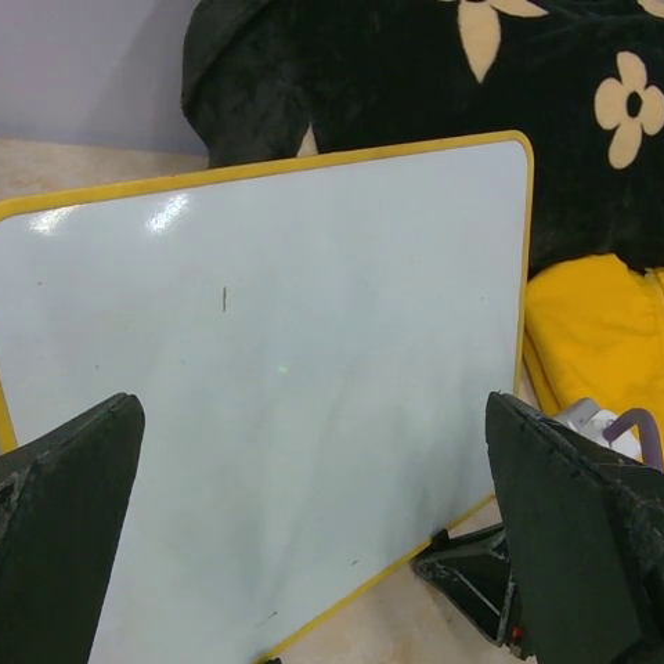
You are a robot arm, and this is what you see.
end effector advance needed to reach the board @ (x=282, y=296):
11.6 centimetres
gripper lateral delta to the board:
1.4 centimetres left
